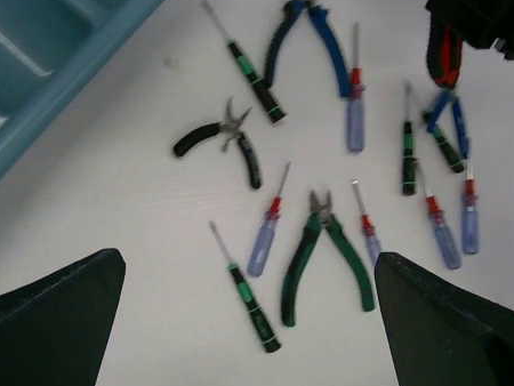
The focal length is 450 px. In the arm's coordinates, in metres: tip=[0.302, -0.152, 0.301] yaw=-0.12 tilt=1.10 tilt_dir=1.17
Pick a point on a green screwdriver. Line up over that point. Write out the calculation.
Green screwdriver: pixel (245, 296)
Spot straight below the gripper: (105, 267)
Error right in the image ≈ 0.132 m
Error up in the image ≈ -0.026 m
Image right, in the arm's axes = (cos(yaw), sin(yaw)) = (cos(-0.12), sin(-0.12)) = (0.993, -0.120)
Image up, in the arm's axes = (-sin(yaw), cos(yaw)) = (0.120, 0.993)
Move = error right · image right + error up · image up = 0.132 · (0.993, -0.120) + (-0.026) · (0.120, 0.993) = (0.128, -0.042) m
Goal = tip + move = (0.302, -0.152) + (0.128, -0.042) = (0.430, -0.194) m
Length of the move = √(0.128² + (-0.042)²) = 0.135 m
Lined up before the move (within 0.02 m)? 0.135 ≥ 0.02, so no
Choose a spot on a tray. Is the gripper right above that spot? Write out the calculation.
Tray: pixel (7, 32)
Spot straight below the gripper: (105, 267)
Error right in the image ≈ -0.092 m
Error up in the image ≈ 0.189 m
Image right, in the arm's axes = (cos(yaw), sin(yaw)) = (cos(-0.12), sin(-0.12)) = (0.993, -0.120)
Image up, in the arm's axes = (-sin(yaw), cos(yaw)) = (0.120, 0.993)
Move = error right · image right + error up · image up = -0.092 · (0.993, -0.120) + 0.189 · (0.120, 0.993) = (-0.069, 0.199) m
Goal = tip + move = (0.302, -0.152) + (-0.069, 0.199) = (0.233, 0.047) m
Length of the move = √((-0.069)² + 0.199²) = 0.211 m
Lined up (within 0.02 m)? 0.211 ≥ 0.02, so no
